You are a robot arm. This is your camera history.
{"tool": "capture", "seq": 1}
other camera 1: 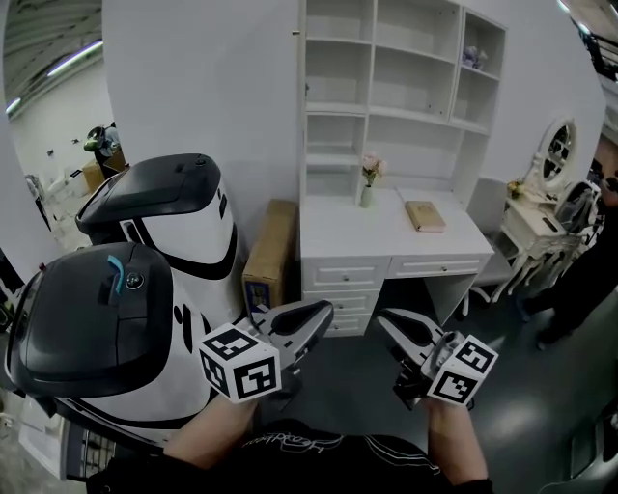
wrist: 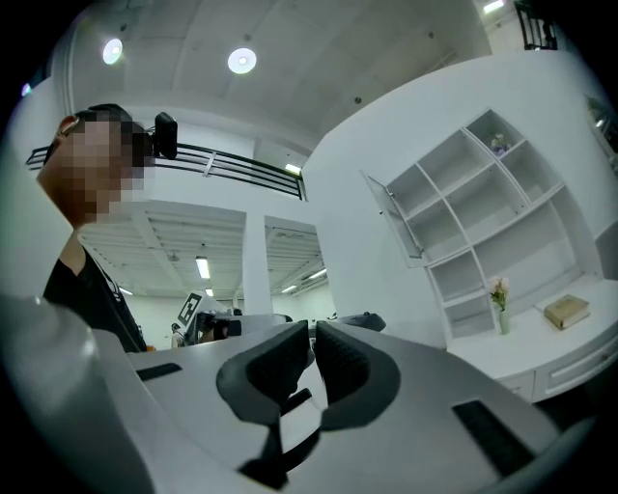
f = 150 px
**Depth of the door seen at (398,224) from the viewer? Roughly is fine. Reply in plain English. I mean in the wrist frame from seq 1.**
0.8 meters.

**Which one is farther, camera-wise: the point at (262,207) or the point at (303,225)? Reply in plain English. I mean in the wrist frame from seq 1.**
The point at (303,225) is the farther one.

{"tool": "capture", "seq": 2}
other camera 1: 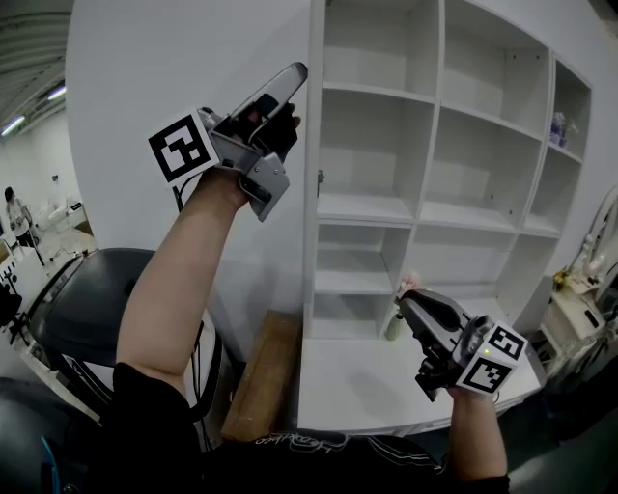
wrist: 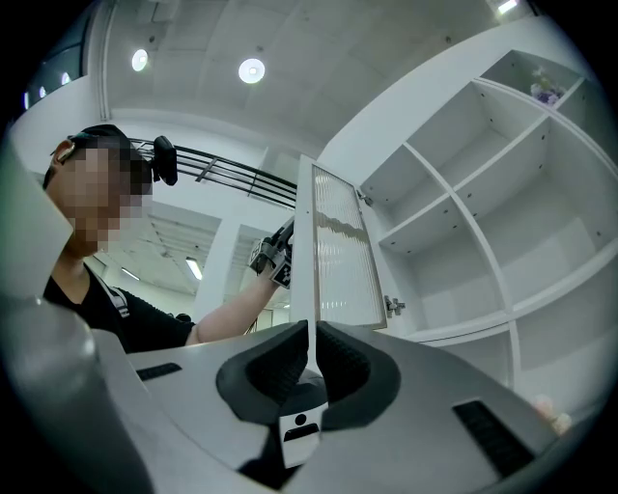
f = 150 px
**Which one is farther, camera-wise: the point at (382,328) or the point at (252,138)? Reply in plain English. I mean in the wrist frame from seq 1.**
The point at (252,138) is deeper.

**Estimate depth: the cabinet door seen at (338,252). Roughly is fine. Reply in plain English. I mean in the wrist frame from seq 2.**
It's about 0.4 meters away.

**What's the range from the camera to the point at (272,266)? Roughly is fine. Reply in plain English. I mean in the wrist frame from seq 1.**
Roughly 4.0 meters.

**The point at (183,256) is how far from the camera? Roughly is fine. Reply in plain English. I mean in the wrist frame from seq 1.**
About 2.5 meters from the camera.

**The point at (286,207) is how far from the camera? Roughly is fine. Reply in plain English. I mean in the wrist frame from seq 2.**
2.4 meters or so.

